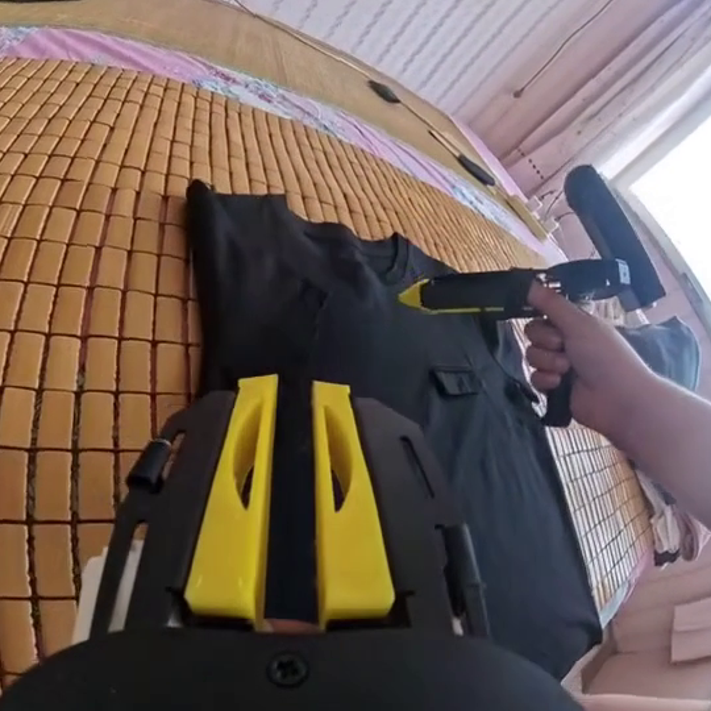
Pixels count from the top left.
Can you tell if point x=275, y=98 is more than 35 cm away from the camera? yes
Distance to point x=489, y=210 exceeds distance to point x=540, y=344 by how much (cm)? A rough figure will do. roughly 71 cm
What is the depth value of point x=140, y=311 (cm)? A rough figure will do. roughly 23 cm
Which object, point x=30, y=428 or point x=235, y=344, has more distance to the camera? point x=235, y=344
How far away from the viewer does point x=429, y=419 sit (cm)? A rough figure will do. roughly 36 cm
